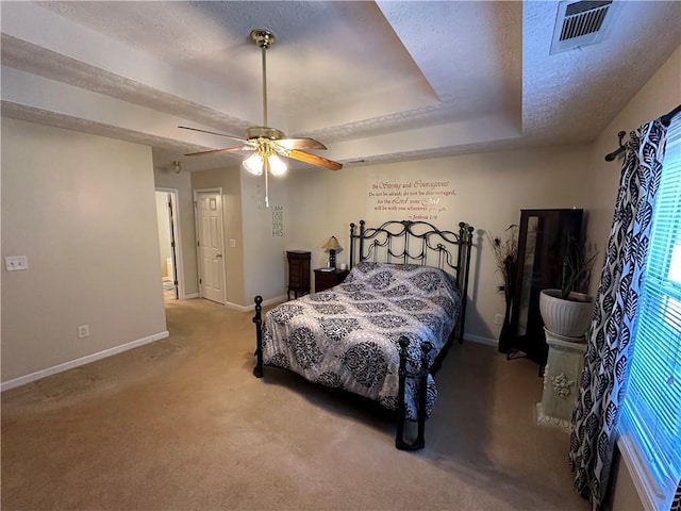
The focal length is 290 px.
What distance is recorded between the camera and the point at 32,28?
156 cm

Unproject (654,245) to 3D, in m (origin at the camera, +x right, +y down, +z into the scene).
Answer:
(1.45, -0.05, 1.35)

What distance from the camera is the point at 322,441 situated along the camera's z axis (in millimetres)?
1963

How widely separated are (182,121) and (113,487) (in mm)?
2810

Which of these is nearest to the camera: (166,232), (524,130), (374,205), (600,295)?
(600,295)

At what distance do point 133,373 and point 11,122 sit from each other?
2335 millimetres

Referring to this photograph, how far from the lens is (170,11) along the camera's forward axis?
61.7 inches

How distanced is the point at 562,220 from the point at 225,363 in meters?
3.53

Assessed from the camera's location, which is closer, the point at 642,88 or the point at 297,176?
the point at 642,88

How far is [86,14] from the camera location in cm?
161

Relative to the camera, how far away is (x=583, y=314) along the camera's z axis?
6.48ft

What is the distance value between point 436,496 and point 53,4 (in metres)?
3.32

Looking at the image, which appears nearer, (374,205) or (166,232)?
(374,205)

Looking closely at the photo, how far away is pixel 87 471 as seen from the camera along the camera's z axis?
1.71 m

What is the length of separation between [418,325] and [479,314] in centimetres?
155

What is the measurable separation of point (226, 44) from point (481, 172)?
2799 mm

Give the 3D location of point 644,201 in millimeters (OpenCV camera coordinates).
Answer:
(1298, -230, 1250)

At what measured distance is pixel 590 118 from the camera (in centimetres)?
220

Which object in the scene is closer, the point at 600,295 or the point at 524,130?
the point at 600,295

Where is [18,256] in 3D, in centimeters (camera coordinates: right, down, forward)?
(-275, 0, 250)

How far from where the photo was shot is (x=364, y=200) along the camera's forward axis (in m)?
4.18

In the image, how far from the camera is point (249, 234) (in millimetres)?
4504

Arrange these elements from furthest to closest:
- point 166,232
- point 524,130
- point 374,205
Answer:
1. point 166,232
2. point 374,205
3. point 524,130
